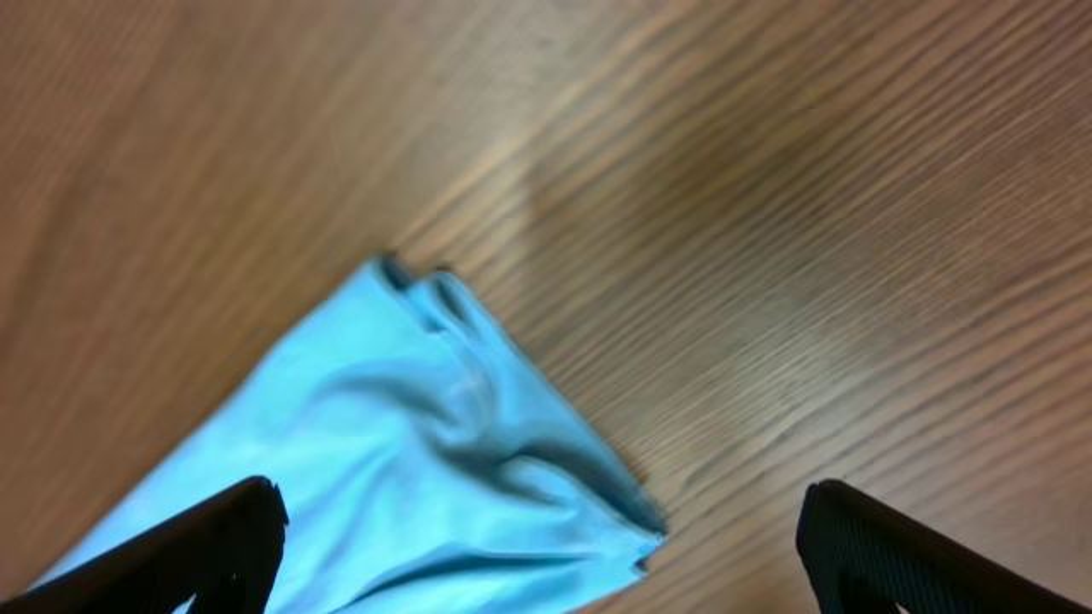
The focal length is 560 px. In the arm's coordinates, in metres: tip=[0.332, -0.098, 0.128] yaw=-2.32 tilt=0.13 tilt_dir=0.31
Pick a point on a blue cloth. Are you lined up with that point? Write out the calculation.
Blue cloth: pixel (468, 505)
Where the gripper would land: (581, 267)
Error right in the image: about -0.048 m
Error up in the image: about -0.113 m
Image right, in the arm's axes = (cos(yaw), sin(yaw)) = (cos(-2.32), sin(-2.32)) = (-0.681, -0.732)
Image up, in the arm's axes = (-sin(yaw), cos(yaw)) = (0.732, -0.681)
Move = error right * image right + error up * image up = -0.048 * (-0.681, -0.732) + (-0.113) * (0.732, -0.681) = (-0.050, 0.112) m
Goal = tip + move = (0.332, -0.098) + (-0.050, 0.112) = (0.282, 0.014) m
Length of the move = sqrt((-0.050)^2 + 0.112^2) = 0.123 m
Lined up (within 0.02 m)? 0.123 >= 0.02, so no
